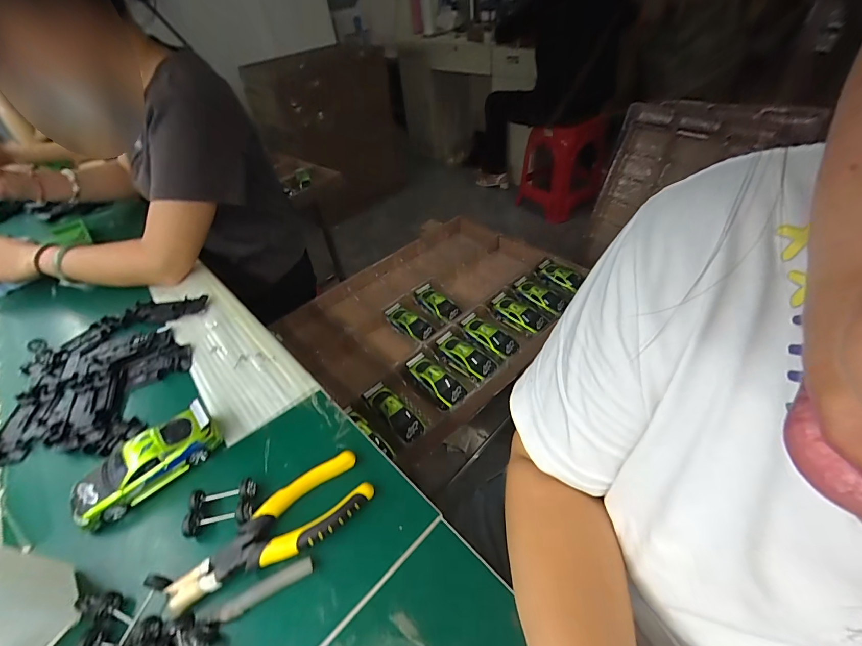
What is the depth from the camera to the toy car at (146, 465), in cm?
36.6
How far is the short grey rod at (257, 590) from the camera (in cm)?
29.3
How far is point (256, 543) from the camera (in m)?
0.309
